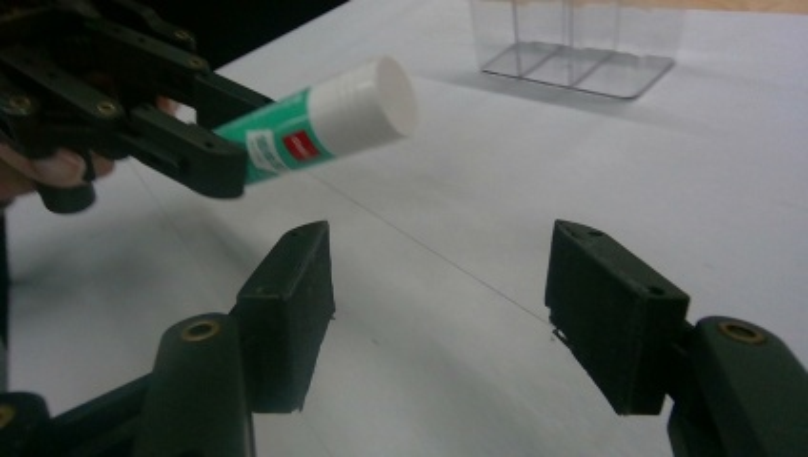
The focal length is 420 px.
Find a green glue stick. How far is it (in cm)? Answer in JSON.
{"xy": [355, 111], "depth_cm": 12.9}
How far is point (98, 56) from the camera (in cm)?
17.0
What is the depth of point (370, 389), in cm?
16.6
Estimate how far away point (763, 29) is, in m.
0.276
